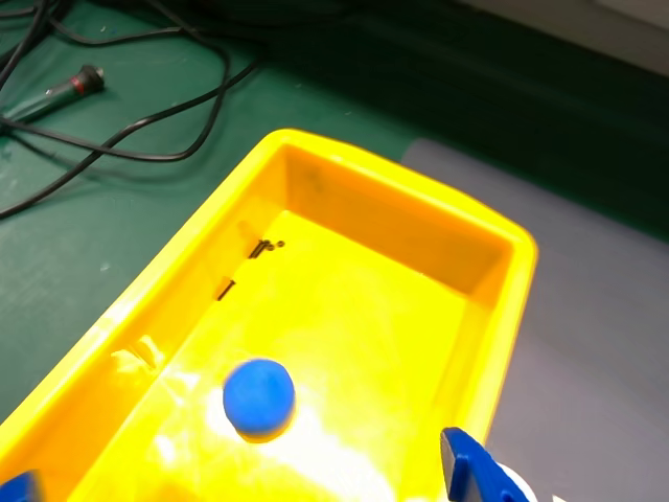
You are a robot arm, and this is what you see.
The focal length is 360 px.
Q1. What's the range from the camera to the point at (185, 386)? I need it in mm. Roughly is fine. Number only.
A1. 186

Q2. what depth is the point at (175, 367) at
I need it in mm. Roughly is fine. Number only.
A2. 190

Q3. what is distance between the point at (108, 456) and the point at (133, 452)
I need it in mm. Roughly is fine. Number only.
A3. 11

